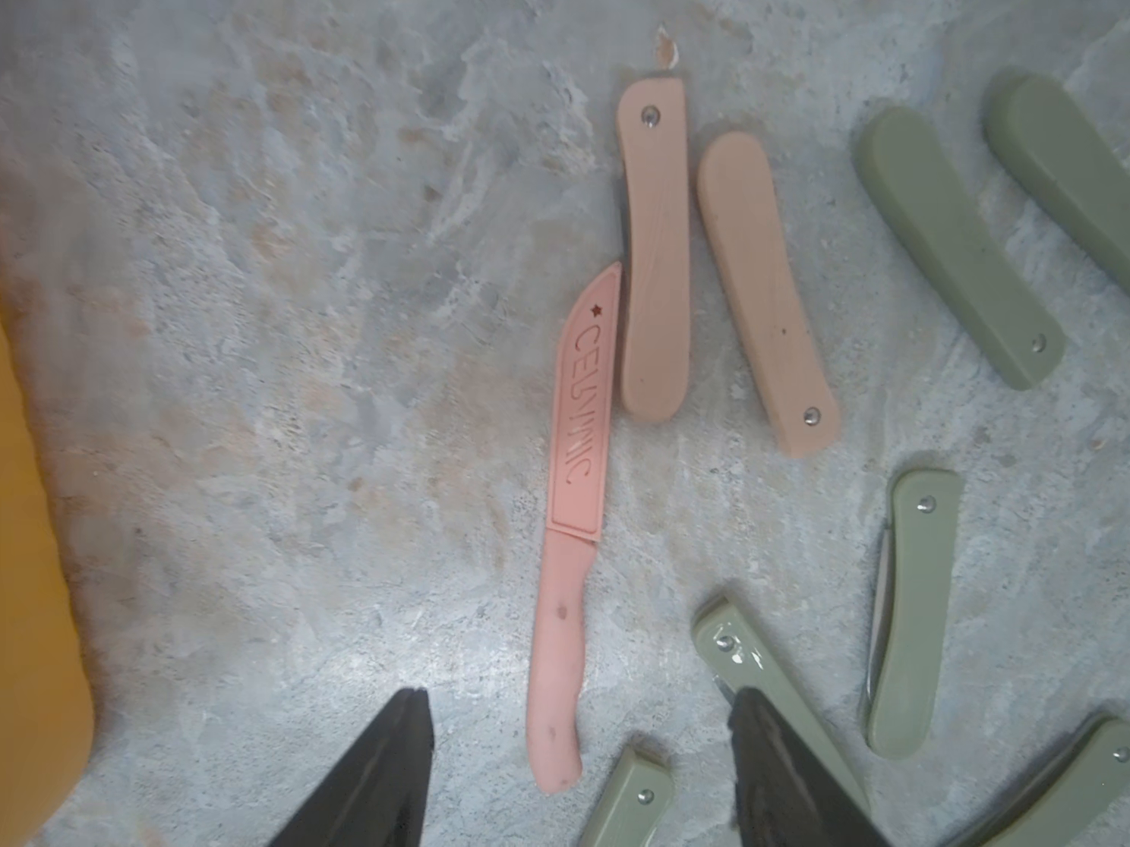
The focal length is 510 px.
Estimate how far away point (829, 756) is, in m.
0.189
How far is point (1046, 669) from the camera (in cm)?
19.5
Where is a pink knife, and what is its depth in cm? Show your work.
Position in the image: (589, 336)
Edges: (549, 792), (592, 280)
Size in pixels = sqrt((592 - 549)**2 + (792 - 280)**2) = 514 px
True size ~ 17.1 cm
Depth = focal length * true size / size in pixels = 510 * 17.1 / 514 = 17.0 cm
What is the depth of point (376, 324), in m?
0.173
